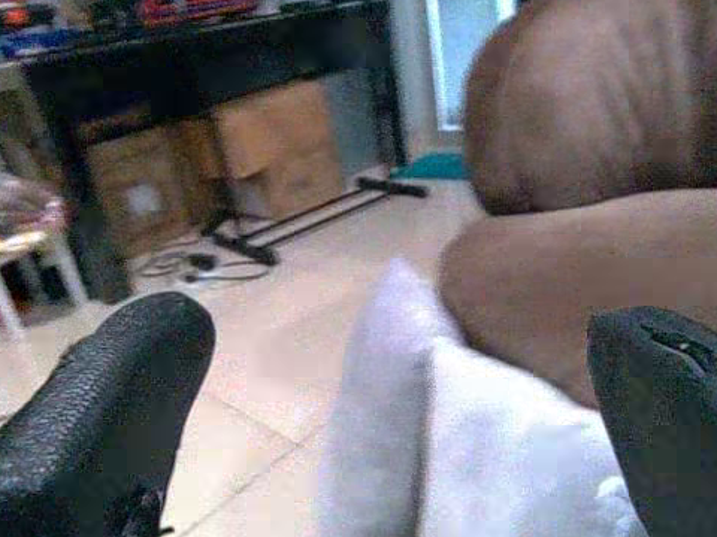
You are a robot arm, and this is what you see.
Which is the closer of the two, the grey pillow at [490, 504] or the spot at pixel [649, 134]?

The grey pillow at [490, 504].

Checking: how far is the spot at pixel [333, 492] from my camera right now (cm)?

Approx. 72.5 centimeters.

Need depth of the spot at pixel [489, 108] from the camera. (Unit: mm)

Approx. 808 millimeters.

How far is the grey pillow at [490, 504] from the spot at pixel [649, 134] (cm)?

Approx. 59.0 centimeters.

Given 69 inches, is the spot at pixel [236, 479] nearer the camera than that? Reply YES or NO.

YES.

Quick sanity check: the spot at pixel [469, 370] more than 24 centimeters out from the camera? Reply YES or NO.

YES.

